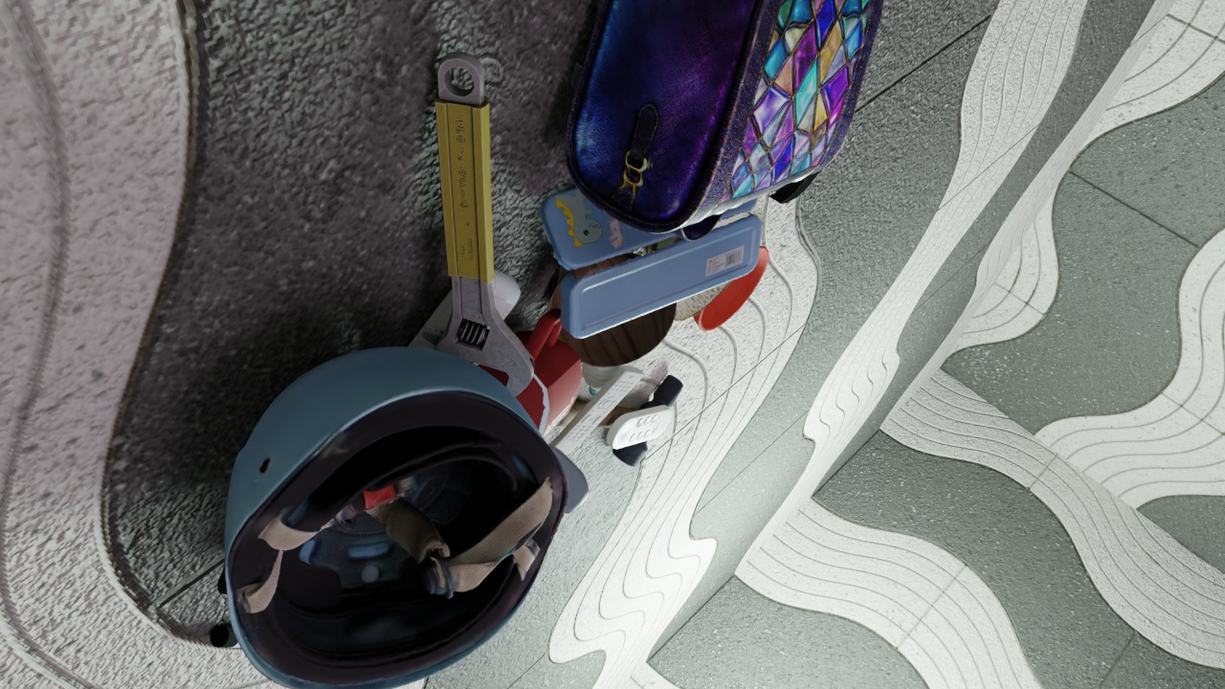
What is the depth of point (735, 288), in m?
1.012
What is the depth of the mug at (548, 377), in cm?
73.4
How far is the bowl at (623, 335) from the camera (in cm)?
80.6
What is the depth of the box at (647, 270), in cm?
73.5
